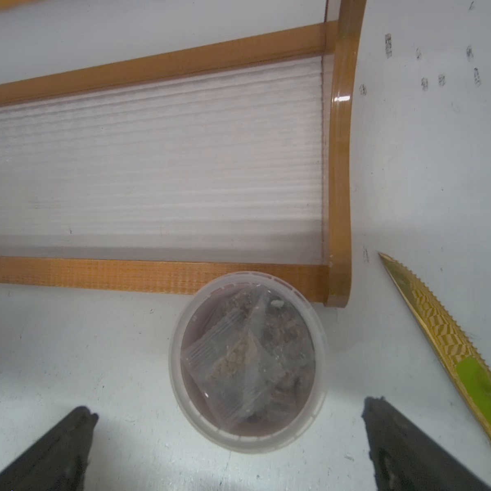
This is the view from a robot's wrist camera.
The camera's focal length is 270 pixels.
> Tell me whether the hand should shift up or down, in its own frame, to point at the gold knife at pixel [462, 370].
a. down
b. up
a
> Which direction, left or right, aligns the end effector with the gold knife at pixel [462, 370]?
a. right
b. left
a
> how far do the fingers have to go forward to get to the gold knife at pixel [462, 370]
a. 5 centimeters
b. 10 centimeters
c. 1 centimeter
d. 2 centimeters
a
